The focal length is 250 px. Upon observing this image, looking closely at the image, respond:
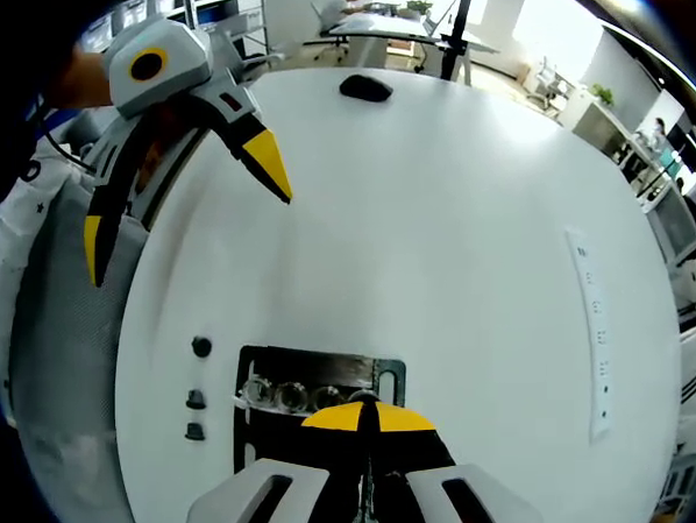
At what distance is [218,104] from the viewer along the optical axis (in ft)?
0.414

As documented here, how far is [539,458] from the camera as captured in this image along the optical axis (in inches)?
5.04

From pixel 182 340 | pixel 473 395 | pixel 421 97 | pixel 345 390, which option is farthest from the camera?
pixel 421 97

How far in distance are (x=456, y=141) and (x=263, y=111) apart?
0.323 metres

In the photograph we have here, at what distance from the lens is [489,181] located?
0.925ft

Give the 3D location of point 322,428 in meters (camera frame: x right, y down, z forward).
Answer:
(-0.010, 0.059, 0.074)

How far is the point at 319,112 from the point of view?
0.346 m

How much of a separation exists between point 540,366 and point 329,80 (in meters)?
0.585

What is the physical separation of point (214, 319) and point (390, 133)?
32.0cm

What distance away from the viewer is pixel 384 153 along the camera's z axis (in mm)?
296

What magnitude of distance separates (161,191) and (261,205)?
1.658 meters

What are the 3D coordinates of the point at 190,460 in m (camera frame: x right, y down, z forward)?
(-0.151, 0.175, 0.135)

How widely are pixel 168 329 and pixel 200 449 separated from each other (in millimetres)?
120

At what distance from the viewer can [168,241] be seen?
239 millimetres

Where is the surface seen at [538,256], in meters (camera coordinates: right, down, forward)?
(0.225, -0.012, 0.231)

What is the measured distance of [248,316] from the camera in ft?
0.658

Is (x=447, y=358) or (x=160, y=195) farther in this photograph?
(x=160, y=195)

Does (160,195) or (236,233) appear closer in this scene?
(236,233)

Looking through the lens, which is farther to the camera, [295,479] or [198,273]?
[198,273]

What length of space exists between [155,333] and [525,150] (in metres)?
0.605

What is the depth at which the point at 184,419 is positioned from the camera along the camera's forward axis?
15.4 cm

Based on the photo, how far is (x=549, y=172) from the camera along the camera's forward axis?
1.025 ft

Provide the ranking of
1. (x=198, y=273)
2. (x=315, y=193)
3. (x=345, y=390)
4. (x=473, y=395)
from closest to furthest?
(x=345, y=390) → (x=473, y=395) → (x=198, y=273) → (x=315, y=193)
